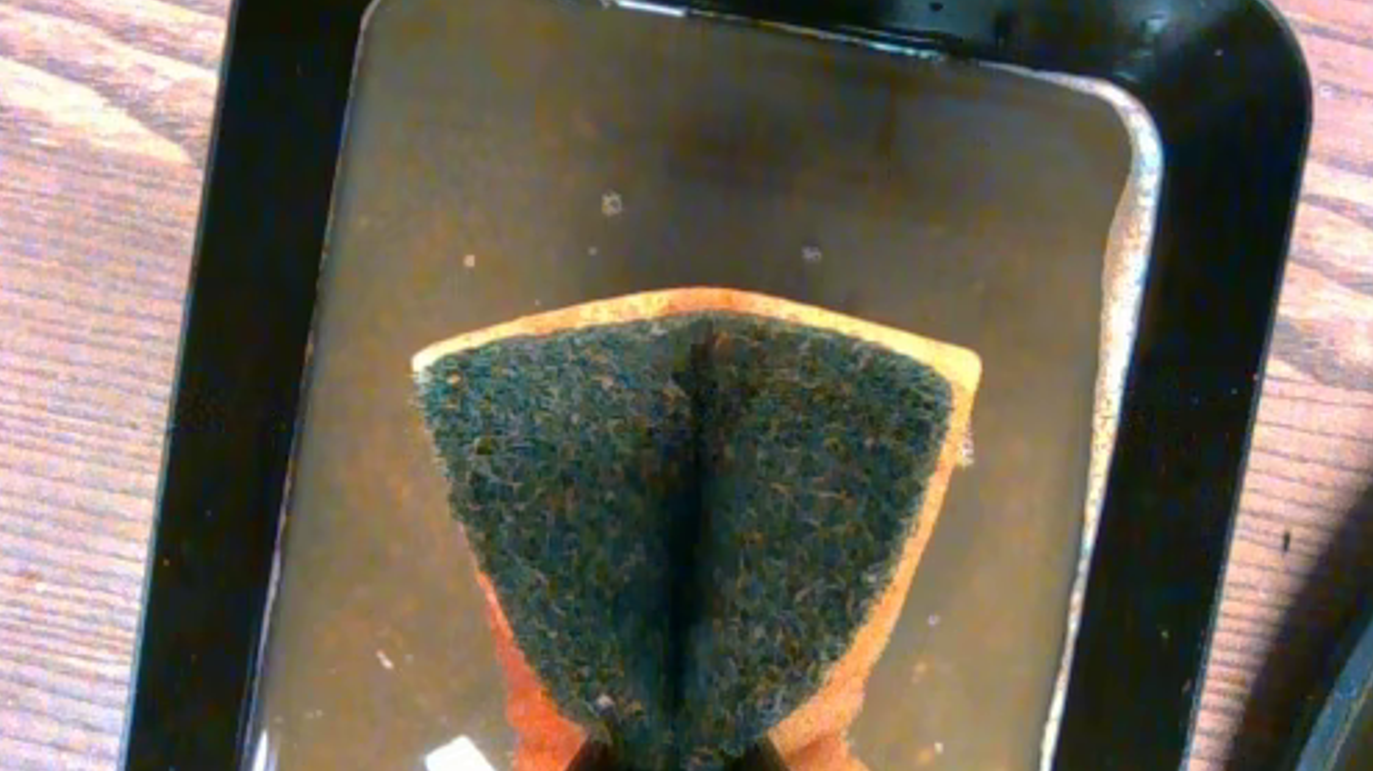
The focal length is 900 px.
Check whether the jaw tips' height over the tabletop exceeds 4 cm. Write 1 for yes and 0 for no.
1.

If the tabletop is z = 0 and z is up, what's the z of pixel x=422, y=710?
Its height is 0 cm.

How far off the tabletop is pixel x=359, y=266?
Its height is 0 cm.

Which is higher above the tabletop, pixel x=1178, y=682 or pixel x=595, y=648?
It's pixel x=595, y=648.

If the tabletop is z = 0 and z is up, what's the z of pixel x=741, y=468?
Its height is 10 cm.

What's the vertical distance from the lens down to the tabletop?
It's 19 cm up.

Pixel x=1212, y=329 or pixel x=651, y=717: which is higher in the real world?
It's pixel x=651, y=717.

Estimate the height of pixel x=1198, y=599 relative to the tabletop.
Its height is 3 cm.

